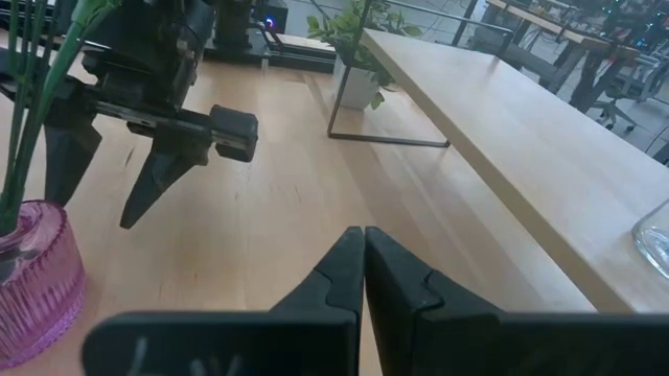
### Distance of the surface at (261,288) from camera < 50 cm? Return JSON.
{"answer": true}

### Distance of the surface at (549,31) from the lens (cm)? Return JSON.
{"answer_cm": 305.4}

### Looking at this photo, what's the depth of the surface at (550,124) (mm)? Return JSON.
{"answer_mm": 287}

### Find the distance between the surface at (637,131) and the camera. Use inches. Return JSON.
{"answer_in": 123.8}

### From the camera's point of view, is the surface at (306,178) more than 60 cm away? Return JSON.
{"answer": false}

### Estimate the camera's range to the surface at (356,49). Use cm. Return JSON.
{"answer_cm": 45.1}

